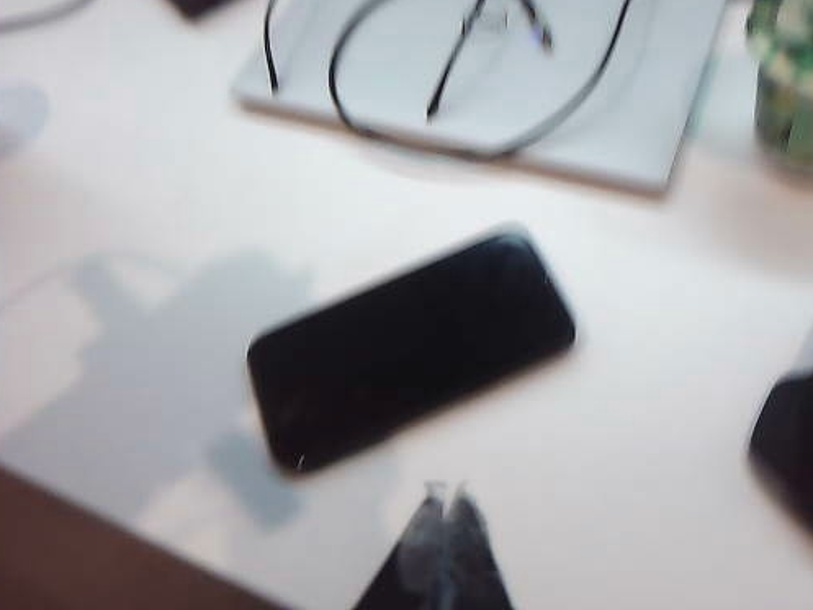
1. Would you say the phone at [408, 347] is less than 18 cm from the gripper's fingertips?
No.
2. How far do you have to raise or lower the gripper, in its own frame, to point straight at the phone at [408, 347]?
Down: 17.6 cm.
